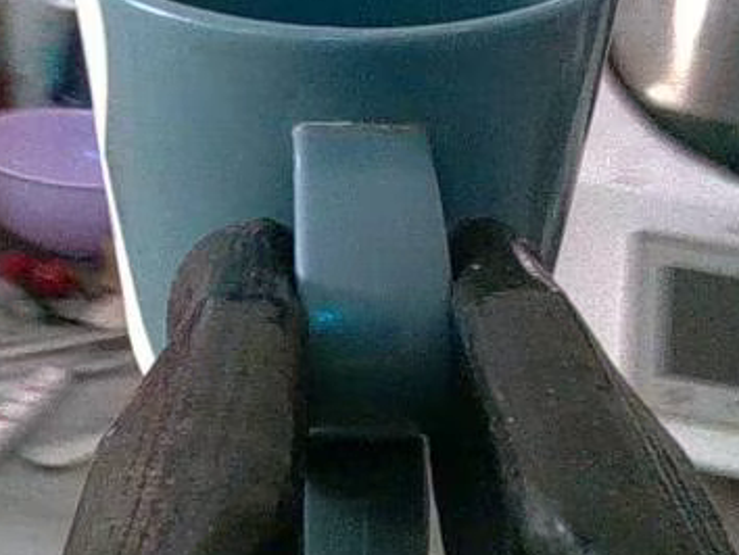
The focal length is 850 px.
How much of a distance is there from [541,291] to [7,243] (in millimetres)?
445

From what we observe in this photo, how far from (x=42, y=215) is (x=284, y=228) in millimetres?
389

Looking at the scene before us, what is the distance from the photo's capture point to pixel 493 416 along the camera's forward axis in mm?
66

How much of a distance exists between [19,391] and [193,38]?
0.975 ft

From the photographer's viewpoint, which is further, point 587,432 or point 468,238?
point 468,238

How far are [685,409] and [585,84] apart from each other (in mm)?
280

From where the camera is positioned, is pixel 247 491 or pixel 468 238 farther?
pixel 468 238

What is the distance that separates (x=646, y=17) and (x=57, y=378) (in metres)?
0.332

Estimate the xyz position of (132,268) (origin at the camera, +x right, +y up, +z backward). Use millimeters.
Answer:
(-36, 1, -125)

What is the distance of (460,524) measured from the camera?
7.6cm

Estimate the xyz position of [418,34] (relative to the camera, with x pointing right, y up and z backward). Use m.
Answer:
(0.005, 0.025, -0.086)

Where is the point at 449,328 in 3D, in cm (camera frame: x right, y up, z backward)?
(0.7, -0.4, -7.8)

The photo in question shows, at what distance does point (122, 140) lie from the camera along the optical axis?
0.356ft

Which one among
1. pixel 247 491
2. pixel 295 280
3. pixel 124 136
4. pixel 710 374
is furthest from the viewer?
pixel 710 374

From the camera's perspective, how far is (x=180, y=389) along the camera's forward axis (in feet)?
0.215

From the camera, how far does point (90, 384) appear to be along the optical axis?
1.204ft

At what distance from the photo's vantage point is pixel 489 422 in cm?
6.6

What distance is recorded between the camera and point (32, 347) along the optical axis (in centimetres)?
38.6

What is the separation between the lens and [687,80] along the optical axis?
16.39 inches

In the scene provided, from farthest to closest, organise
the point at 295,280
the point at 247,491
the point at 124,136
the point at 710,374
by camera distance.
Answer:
the point at 710,374, the point at 124,136, the point at 295,280, the point at 247,491

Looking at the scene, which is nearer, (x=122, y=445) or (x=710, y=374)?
(x=122, y=445)

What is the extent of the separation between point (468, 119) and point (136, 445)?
0.173 feet

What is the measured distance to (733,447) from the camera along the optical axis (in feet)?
1.169
